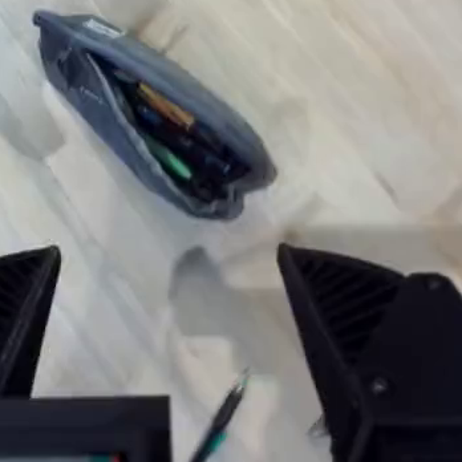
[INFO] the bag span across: 0.090 m.
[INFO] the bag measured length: 0.225 m.
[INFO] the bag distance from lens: 0.401 m.
